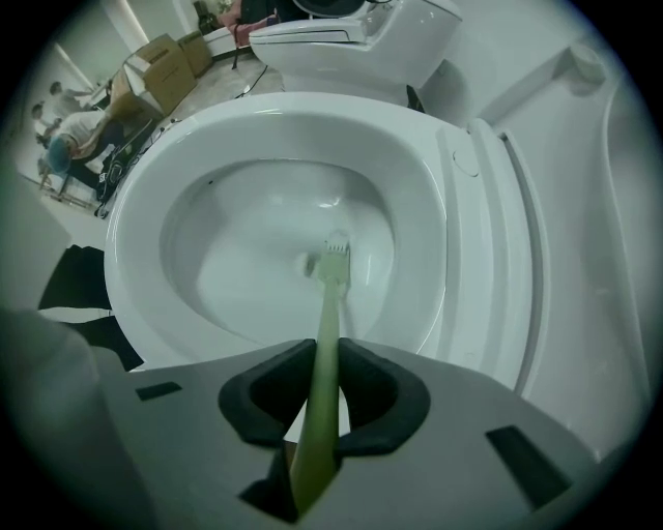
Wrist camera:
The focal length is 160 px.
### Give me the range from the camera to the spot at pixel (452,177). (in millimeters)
117

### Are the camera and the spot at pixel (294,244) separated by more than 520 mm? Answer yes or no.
no

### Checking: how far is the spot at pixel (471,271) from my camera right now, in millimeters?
101

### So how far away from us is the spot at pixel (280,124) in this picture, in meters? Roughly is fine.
0.14

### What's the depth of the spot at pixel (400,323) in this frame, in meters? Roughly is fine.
0.15

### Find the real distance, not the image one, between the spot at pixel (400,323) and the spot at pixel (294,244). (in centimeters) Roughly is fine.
27

